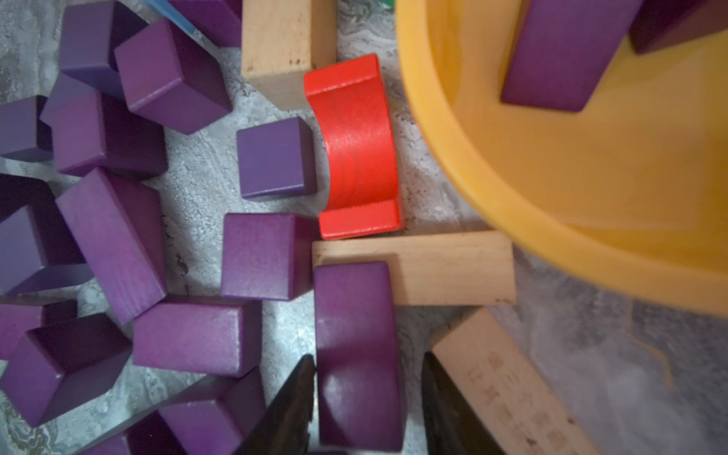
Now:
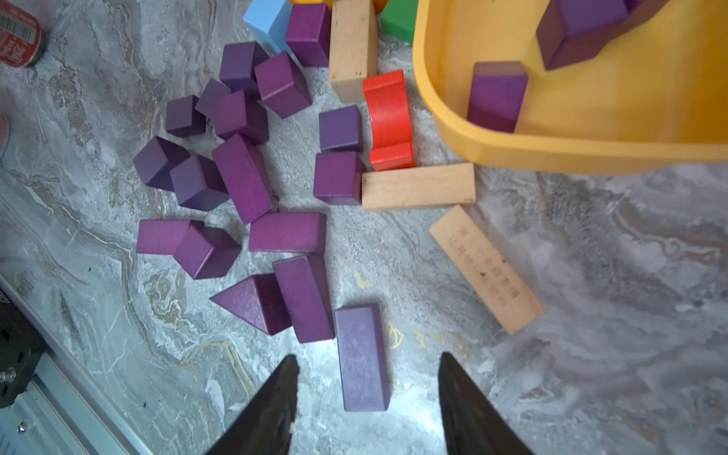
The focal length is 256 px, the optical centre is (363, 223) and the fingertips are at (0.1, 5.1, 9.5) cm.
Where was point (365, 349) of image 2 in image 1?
out of view
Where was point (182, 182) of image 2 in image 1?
[9, 255]
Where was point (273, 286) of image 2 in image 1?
[172, 446]
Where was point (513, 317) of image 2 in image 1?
out of view
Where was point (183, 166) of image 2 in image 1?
[8, 226]
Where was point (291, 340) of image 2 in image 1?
out of view
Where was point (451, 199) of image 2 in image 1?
[472, 298]
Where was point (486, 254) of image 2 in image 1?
[537, 405]
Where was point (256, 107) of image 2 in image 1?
[133, 118]
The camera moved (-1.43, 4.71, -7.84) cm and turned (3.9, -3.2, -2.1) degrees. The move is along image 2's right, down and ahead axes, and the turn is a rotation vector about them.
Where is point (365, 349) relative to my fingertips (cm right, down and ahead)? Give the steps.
Same point in image 1: out of view, so can't triangulate
Depth: about 16.9 cm
Right of the camera: about 0.1 cm
Down from the camera: about 7.8 cm
From the fingertips = (right, down, depth) - fingertips = (0.1, 7.8, 16.9) - (0.1, 5.1, 9.5) = (0.0, 2.7, 7.4) cm
If I closed now, would that point be between the fingertips? no
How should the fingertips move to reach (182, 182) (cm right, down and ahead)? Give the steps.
Same point in image 1: (9, 255)
Lens distortion: small
With the camera's turn undone = (9, 255) rotated by (-3.9, 3.2, 2.1) degrees = (44, 258)
Shift in x = 44 - 182 = -138 px
Pixels from centre = 44 - 363 = -319 px
Depth = (focal length * move right - pixels from centre * move ahead) / shift = (256 * (-1.43) - (-319) * (-7.84)) / (-138) = (-366.08 - 2500.96) / (-138) = -2867.04 / (-138) = 20.8 cm
Right of the camera: about -14.8 cm
Down from the camera: about -3.1 cm
From the fingertips = (right, down, depth) - fingertips = (-14.8, -3.1, 20.8) - (0.1, 5.1, 9.5) = (-14.9, -8.2, 11.3) cm
If I closed now, would that point be between the fingertips? no
